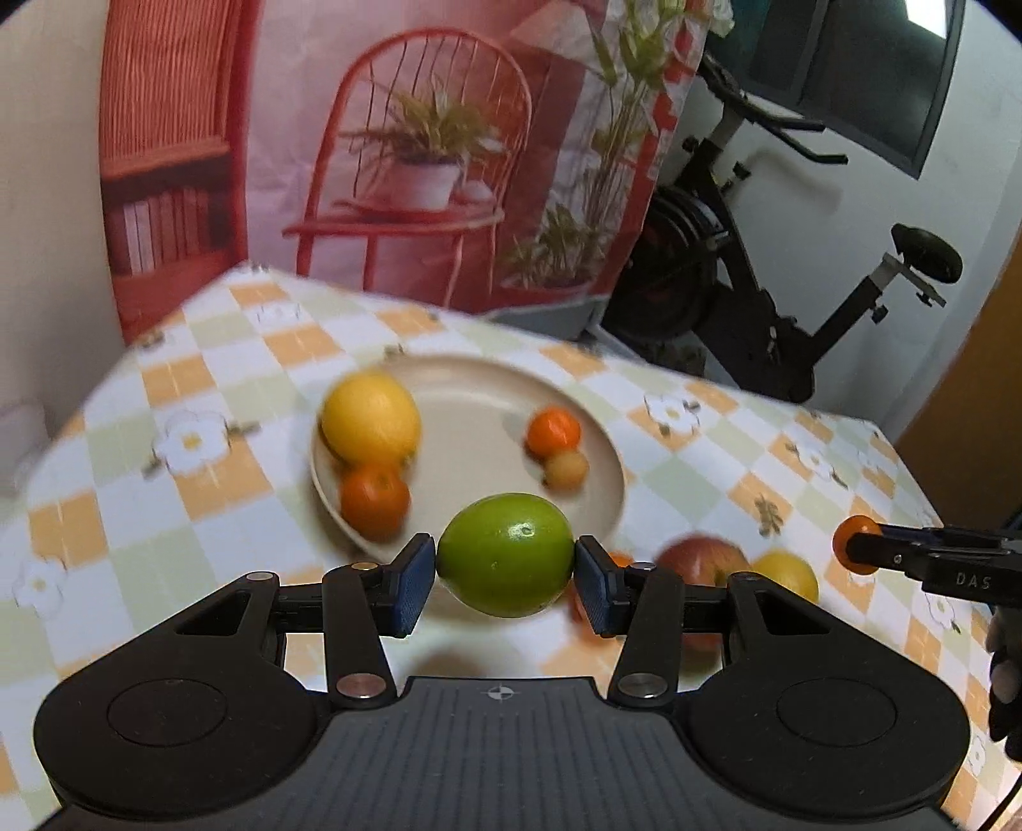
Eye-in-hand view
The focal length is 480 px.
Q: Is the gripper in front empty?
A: No, it isn't.
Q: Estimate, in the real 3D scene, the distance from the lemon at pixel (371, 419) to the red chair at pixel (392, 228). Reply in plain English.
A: roughly 63.7 cm
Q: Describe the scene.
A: A black gripper holds a shiny green fruit above a table with a checked, flowered cloth. Other fruit lies on a round plate and on the table, and another gripper at the right holds a small orange item. Behind the table are a printed backdrop with a red chair and plants, and an exercise bike.
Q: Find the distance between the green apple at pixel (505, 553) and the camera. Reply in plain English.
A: It's about 14.0 cm away.
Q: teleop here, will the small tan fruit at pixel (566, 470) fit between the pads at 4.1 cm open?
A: yes
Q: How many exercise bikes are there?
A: Just one.
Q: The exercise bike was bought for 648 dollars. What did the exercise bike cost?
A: The exercise bike cost 648 dollars.
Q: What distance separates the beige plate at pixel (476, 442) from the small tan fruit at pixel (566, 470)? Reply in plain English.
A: They're about 6.6 cm apart.
